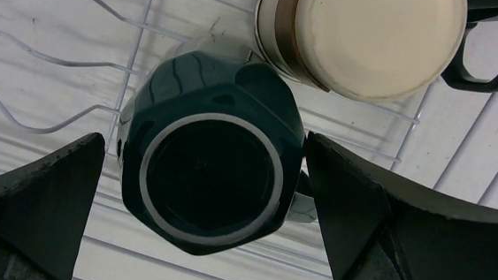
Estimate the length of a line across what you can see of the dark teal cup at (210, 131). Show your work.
Actual size ≈ 7.1 cm
Edges: (204, 254), (215, 56)
Size in the image = √((215 - 204)² + (254 - 56)²) = 198 px
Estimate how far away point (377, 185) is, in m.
0.087
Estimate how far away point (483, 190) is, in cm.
25.5
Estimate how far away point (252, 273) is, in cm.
28.4
